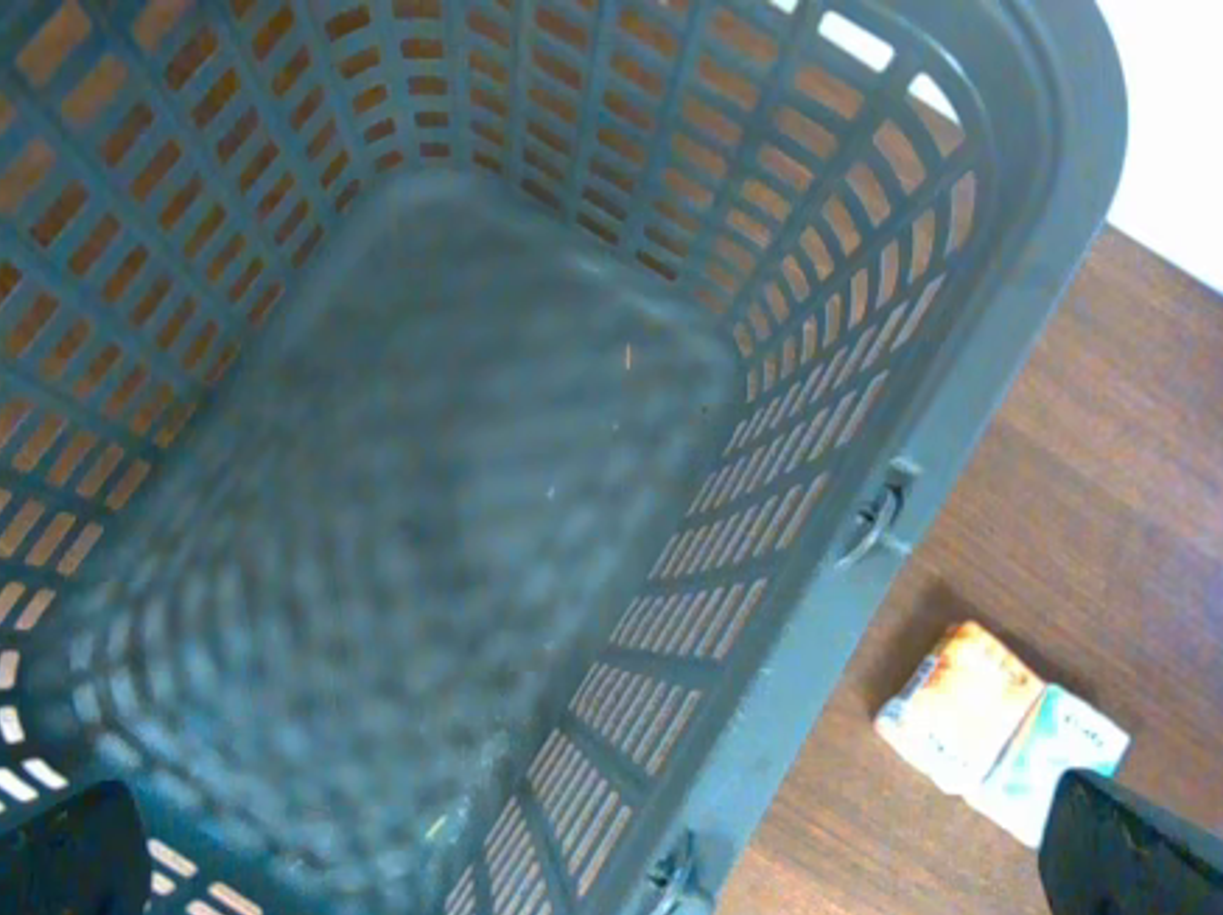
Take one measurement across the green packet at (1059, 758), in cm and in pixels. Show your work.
True span ≈ 7.8 cm
Edges: (1006, 830), (1094, 711)
Apparent span = √((1094 − 1006)² + (830 − 711)²) = 148 px
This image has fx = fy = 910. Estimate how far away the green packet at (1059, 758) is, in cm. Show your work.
Distance from the camera = focal length × true span ÷ apparent span = 910 × 7.8 ÷ 148 = 48.0 cm
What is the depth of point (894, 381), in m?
0.236
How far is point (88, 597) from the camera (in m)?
0.451
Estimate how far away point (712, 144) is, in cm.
36.2
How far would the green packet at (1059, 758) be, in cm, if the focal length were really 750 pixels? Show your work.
Distance from the camera = focal length × true span ÷ apparent span = 750 × 7.8 ÷ 148 = 39.5 cm
